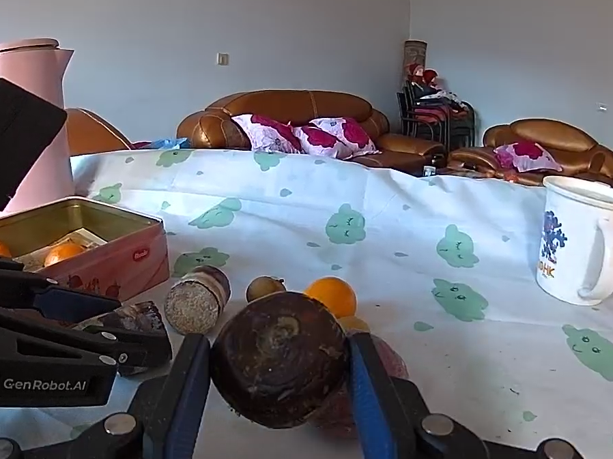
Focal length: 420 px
To hold on to the white mug with a single half-width crop, which side should I cut away, left or right? Answer: Left.
Does a rightward nudge carry the pink kettle toward the centre or away from the centre of the image? Answer: Toward the centre.
If this shot were printed on clear film and looked at from the back, would the white mug appear on the right or left of the pink kettle? Answer: Left.
